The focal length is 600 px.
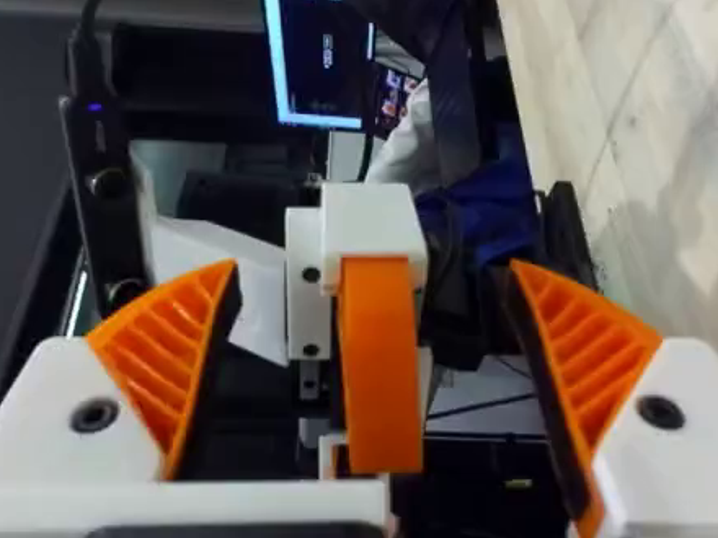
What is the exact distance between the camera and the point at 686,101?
1.015 feet

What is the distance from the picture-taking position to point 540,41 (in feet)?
1.818

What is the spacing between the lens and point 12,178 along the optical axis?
2027mm

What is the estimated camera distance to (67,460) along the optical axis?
0.111m

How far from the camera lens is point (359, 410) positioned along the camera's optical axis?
16.2cm

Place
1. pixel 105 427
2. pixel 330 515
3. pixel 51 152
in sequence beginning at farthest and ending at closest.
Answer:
1. pixel 51 152
2. pixel 105 427
3. pixel 330 515

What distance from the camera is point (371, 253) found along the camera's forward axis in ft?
0.562

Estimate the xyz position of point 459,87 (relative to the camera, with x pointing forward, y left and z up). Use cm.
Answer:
(92.0, -15.6, 28.3)

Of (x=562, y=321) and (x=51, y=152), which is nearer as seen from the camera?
(x=562, y=321)

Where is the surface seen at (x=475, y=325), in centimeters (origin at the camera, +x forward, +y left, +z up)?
(38.1, -7.4, -3.6)

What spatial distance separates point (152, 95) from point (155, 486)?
2.829 metres

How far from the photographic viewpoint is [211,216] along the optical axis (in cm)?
32.6

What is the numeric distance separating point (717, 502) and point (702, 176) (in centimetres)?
23.8

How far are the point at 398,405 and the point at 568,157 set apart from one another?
1.225ft

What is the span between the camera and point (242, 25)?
249.4cm

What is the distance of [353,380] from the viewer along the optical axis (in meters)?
0.162

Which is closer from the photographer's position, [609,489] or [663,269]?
[609,489]

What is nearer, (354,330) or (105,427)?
(105,427)

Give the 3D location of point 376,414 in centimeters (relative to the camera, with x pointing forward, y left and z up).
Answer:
(16.2, -0.5, -3.9)

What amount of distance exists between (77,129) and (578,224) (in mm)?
334

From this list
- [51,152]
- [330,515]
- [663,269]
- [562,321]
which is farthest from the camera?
[51,152]

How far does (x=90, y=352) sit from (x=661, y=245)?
30.1 cm
